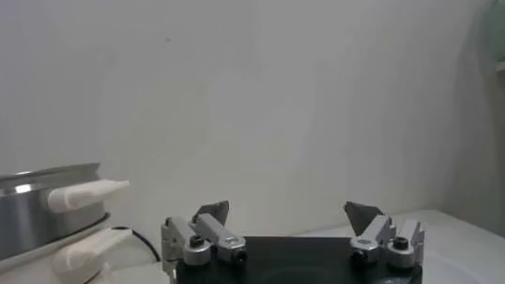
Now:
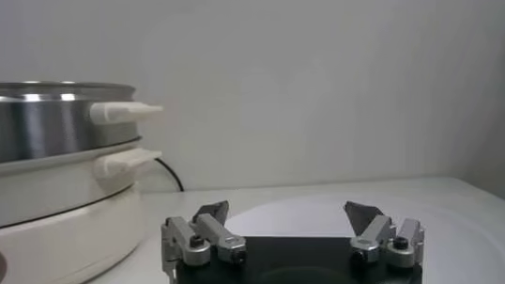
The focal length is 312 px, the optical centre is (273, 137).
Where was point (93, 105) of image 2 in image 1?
[51, 193]
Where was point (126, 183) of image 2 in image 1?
[93, 272]
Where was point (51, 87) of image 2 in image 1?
[2, 182]
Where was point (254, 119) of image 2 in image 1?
[229, 176]
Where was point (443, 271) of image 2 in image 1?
out of view
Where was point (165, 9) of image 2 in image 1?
[129, 75]
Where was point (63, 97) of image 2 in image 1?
[17, 189]
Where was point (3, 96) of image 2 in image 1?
out of view
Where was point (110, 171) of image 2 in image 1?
[73, 264]
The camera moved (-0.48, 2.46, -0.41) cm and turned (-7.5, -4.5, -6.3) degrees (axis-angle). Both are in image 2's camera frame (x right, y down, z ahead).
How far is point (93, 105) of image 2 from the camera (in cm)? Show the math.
Same point in image 1: (51, 193)
Lens distortion: small
With the camera's turn undone = (51, 193) rotated by (7.5, 4.5, 6.3) degrees = (86, 128)
Disparity in y = 128 − 105 = 23 px
Pixels from centre = 128 − 137 = -9 px
Depth = (focal length × move down − pixels from centre × move ahead) / disparity = (312 × 2.46 − (-9) × (-0.41)) / 23 = (767.52 − 3.69) / 23 = 763.83 / 23 = 33.2 cm
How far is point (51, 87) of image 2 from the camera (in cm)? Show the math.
Same point in image 1: (2, 182)
Lens distortion: small
With the camera's turn undone = (2, 182) rotated by (7.5, 4.5, 6.3) degrees = (42, 113)
Disparity in y = 113 − 87 = 26 px
Pixels from centre = 113 − 137 = -24 px
Depth = (focal length × move down − pixels from centre × move ahead) / disparity = (312 × 2.46 − (-24) × (-0.41)) / 26 = (767.52 − 9.84) / 26 = 757.68 / 26 = 29.1 cm
